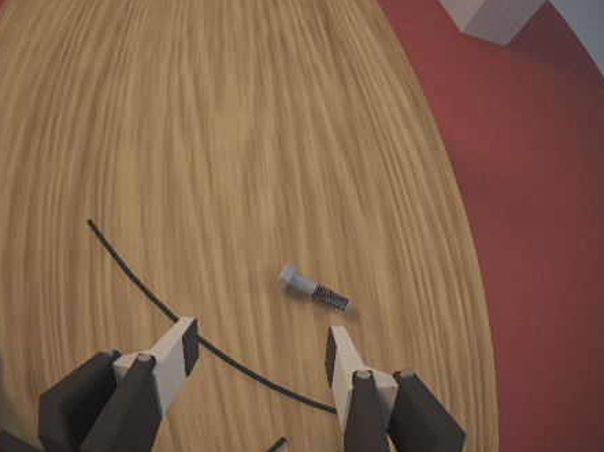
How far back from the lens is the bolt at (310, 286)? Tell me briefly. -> Depth: 23.5 cm.
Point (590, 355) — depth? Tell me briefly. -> Roughly 118.1 cm.
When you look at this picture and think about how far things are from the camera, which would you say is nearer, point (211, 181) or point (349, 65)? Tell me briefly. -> Should be point (211, 181).
